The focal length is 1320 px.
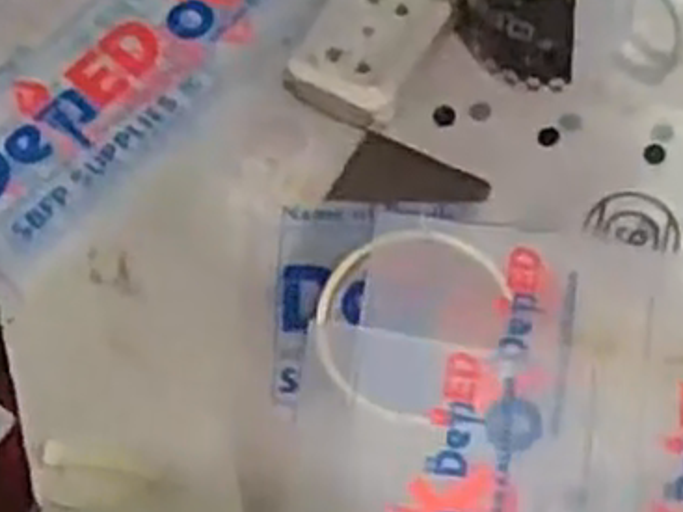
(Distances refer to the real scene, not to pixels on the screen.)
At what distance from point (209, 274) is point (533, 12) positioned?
0.625 feet

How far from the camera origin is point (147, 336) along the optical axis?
0.61 metres

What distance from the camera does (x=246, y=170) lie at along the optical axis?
64.0cm

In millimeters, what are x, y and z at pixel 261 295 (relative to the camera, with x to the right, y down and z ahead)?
(-37, 18, 607)

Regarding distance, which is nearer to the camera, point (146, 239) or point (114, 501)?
point (114, 501)

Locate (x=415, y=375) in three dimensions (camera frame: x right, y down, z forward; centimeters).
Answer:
(3.2, 5.2, 56.9)

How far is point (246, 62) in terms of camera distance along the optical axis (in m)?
0.67

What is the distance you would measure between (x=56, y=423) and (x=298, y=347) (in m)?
0.11

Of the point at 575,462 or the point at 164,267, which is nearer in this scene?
the point at 575,462

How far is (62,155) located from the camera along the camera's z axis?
65.8 centimetres

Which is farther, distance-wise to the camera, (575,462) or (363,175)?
(363,175)

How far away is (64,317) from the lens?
2.025 ft

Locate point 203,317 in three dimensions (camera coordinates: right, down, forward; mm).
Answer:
(-63, 28, 607)

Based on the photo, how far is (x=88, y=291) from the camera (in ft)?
2.05

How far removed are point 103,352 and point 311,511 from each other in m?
0.12

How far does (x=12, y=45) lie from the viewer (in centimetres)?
68.4

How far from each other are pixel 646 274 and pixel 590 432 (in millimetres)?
78

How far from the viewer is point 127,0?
2.282 ft

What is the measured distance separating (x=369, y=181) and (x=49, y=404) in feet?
0.59

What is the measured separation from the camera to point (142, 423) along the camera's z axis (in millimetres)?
587

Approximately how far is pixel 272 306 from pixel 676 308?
181 millimetres
